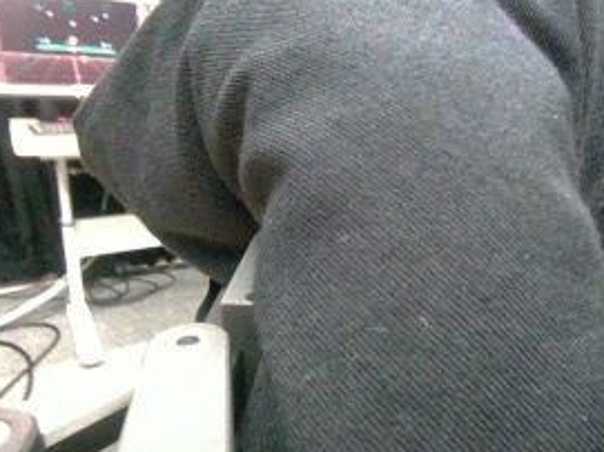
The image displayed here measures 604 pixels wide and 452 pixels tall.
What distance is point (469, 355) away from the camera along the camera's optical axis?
57 millimetres

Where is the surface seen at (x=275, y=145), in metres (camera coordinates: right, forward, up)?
(-0.004, 0.072, 0.012)

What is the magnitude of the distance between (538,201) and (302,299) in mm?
35

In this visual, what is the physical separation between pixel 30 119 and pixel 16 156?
216 mm

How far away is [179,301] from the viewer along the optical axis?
7.115 feet

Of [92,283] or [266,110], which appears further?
[92,283]

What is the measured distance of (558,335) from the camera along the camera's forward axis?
58mm

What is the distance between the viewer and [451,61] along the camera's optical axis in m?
0.068

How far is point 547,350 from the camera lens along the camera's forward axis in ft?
0.188

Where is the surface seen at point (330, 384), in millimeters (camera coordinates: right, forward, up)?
(4, 61, -20)

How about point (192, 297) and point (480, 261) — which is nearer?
point (480, 261)

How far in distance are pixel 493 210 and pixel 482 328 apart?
15 millimetres

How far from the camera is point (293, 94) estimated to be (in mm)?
73

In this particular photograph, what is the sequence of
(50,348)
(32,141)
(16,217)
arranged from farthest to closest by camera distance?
(16,217)
(50,348)
(32,141)

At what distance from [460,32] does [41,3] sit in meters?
1.935

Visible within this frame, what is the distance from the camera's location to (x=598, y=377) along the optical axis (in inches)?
2.30

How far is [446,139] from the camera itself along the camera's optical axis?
0.064 meters

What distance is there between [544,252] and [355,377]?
1.16 inches

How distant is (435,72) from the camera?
0.067 meters

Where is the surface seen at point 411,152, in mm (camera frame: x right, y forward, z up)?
(15, 65, 10)

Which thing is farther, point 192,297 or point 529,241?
point 192,297

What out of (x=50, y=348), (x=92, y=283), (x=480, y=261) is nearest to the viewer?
(x=480, y=261)

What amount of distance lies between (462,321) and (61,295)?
2.378 meters
